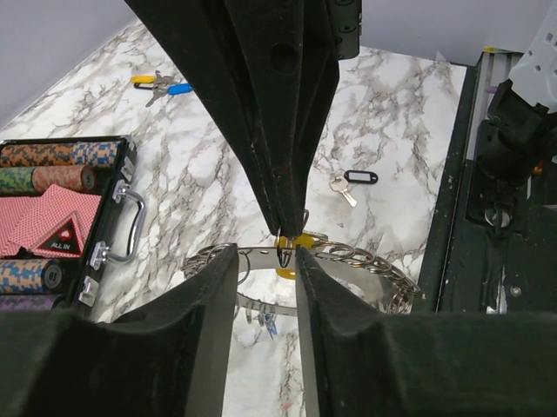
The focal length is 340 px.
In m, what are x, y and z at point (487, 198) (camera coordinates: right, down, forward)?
(0.279, -0.019, 0.455)

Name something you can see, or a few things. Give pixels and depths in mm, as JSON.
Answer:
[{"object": "yellow tag", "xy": [305, 241], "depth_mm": 157}, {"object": "top red card", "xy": [52, 213], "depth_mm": 437}]

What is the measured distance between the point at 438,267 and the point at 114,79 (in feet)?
2.114

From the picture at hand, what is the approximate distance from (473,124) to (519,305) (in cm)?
29.8

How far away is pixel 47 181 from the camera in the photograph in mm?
454

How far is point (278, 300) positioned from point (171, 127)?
345 millimetres

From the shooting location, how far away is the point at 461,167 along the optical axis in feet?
1.632

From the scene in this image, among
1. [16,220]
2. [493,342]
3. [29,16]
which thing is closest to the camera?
[493,342]

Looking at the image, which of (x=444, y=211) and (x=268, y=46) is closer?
(x=268, y=46)

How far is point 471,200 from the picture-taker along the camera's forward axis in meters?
0.457

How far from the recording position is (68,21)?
2.096 ft

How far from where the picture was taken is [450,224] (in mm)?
447

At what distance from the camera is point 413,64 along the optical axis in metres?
0.634

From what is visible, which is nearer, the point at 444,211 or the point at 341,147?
the point at 444,211

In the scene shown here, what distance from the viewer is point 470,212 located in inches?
17.58

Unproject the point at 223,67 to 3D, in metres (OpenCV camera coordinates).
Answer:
(-0.017, -0.043, 0.100)

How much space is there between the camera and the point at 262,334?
14.76 inches

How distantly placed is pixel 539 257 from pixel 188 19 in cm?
47.8
